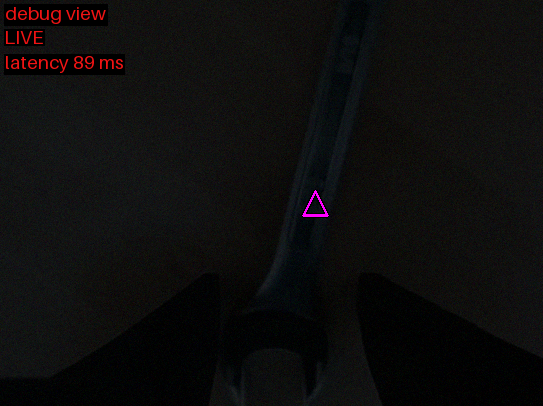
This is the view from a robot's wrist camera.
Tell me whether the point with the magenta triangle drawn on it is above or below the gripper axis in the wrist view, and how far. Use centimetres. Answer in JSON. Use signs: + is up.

{"up_cm": 2.1}

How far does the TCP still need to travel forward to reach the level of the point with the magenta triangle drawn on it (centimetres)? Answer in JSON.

{"value_cm": 0.5}

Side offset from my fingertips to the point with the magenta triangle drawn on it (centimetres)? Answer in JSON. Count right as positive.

{"right_cm": 0.7}

